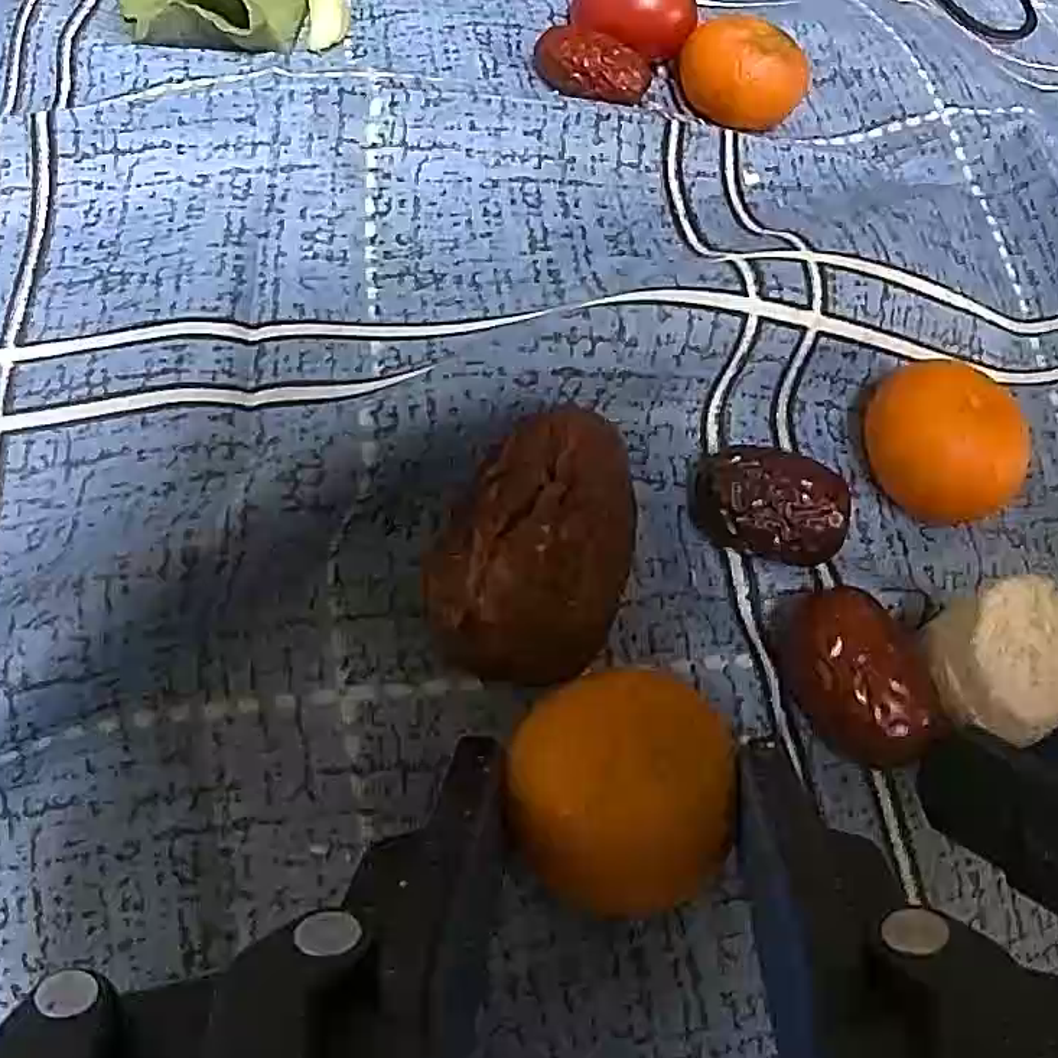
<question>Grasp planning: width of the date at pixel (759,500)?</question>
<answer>0.018 meters</answer>
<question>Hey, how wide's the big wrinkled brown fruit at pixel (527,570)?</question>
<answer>0.026 meters</answer>
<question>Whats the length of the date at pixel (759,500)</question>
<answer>0.027 meters</answer>
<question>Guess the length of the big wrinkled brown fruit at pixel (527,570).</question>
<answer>0.043 meters</answer>
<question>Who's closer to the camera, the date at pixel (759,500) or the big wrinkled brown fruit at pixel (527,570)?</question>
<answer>The big wrinkled brown fruit</answer>
